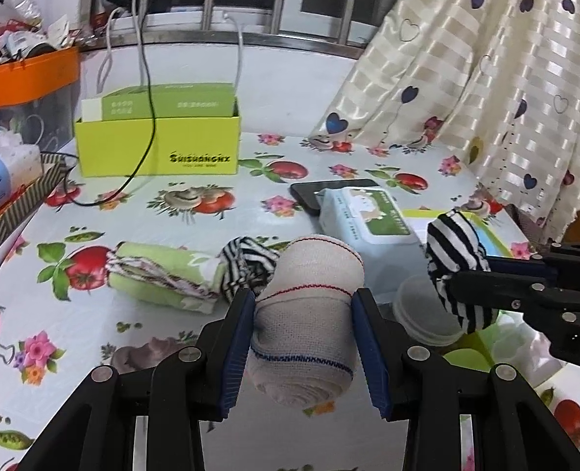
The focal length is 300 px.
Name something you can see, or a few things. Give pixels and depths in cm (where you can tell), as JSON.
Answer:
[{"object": "rolled beige sock", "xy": [310, 303], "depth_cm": 11.5}, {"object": "clear round lid", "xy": [425, 308]}, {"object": "green rolled cloth", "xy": [160, 271], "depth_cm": 24.3}, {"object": "yellow-green carton", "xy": [158, 142], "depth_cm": 40.6}, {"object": "striped sock", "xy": [456, 254], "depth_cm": 14.1}, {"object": "curtain", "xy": [498, 63], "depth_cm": 50.4}]

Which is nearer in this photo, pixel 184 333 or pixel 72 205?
pixel 184 333

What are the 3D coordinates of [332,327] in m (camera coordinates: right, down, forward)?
(0.016, 0.035, 0.110)

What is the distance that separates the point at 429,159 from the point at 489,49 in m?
0.30

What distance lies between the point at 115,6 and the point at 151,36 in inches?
5.02

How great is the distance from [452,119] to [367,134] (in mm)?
210

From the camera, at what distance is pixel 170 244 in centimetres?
32.2

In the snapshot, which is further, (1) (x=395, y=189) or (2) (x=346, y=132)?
(2) (x=346, y=132)

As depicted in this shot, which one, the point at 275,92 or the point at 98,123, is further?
the point at 275,92

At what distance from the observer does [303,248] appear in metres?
0.14

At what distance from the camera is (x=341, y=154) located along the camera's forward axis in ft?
1.99

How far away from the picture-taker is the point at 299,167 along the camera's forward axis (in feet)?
1.73

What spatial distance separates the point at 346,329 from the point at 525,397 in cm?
7.2

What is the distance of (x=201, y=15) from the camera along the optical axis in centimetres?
46.5

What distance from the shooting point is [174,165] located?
436 millimetres

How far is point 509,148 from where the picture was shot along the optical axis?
67.4cm

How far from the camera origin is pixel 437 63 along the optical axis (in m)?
0.47

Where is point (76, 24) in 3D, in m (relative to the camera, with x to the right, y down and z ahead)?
(-0.450, -0.425, 0.385)
